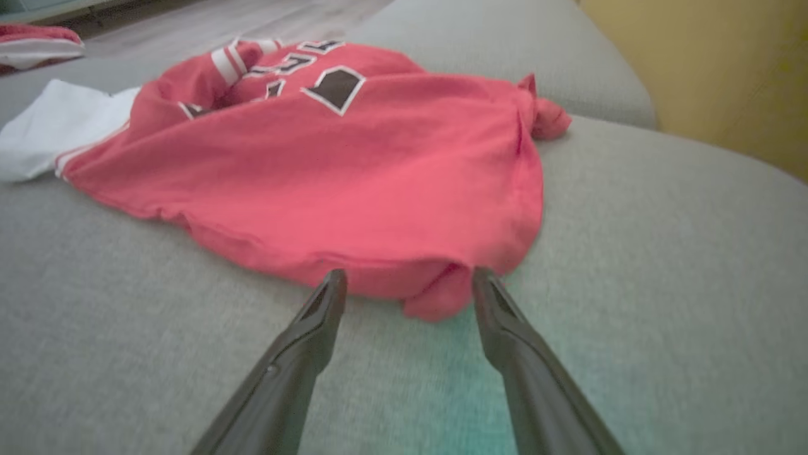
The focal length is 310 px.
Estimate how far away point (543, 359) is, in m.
0.071
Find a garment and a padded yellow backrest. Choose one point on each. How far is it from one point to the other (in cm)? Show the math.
Garment: at (326, 158), depth ≈ 18.6 cm
Padded yellow backrest: at (714, 51), depth ≈ 39.4 cm
Gap across the image ≈ 51.5 cm
Depth gap = 39.4 - 18.6 = 20.8 cm
Straight-line distance = sqrt(gap across the image^2 + depth gap^2) = sqrt(51.5^2 + 20.8^2) = 55.5 cm
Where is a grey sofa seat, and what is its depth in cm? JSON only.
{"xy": [503, 38], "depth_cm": 50.9}
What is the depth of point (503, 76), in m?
0.445
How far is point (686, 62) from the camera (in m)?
0.445
